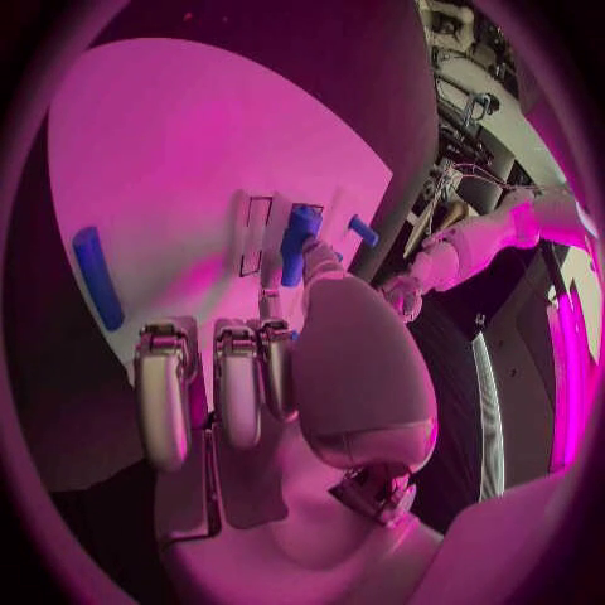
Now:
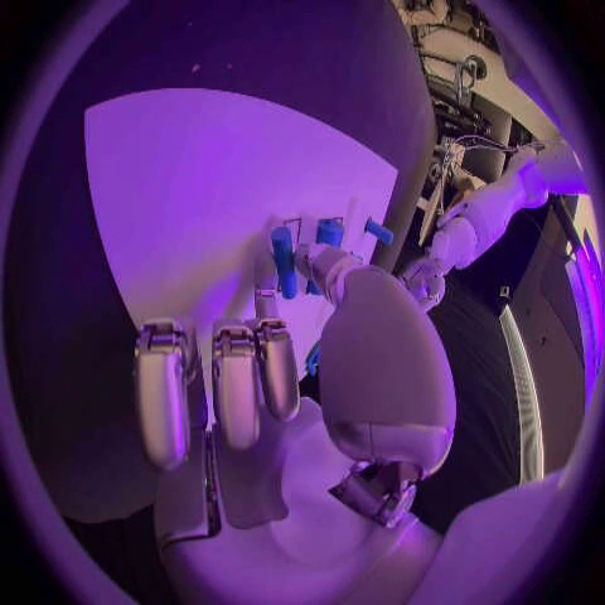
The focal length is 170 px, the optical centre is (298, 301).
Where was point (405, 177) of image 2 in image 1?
[398, 187]
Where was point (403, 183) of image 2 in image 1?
[396, 192]
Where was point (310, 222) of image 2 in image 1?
[284, 204]
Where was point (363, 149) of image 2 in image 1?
[359, 141]
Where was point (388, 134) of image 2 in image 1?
[389, 135]
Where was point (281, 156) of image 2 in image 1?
[260, 123]
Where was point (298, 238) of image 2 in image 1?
[267, 219]
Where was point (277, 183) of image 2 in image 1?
[252, 152]
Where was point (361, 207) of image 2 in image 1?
[346, 201]
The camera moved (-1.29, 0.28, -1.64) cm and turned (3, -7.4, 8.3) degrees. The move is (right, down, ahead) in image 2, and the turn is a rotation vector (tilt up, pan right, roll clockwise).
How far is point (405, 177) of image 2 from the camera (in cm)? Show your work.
Match in image 1: (398, 187)
Lens distortion: too large to triangulate
Estimated depth: about 30.9 cm
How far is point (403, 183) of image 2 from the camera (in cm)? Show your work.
Match in image 1: (396, 192)
Lens distortion: too large to triangulate
Estimated depth: about 31.8 cm
